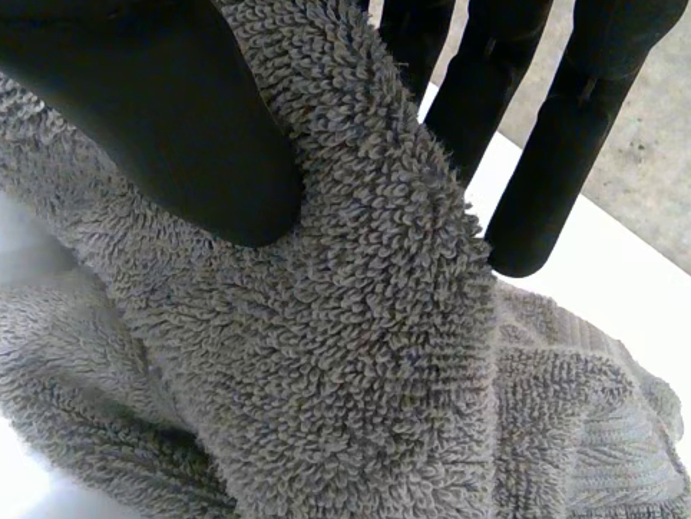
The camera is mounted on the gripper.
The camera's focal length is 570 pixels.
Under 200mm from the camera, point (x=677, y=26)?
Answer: No
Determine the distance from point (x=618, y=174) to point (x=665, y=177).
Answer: Estimated: 47mm.
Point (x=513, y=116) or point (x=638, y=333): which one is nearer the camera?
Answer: The closer one is point (x=638, y=333).
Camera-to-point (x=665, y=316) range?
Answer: I'd estimate 469mm.
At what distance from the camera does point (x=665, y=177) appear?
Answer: 607mm from the camera.
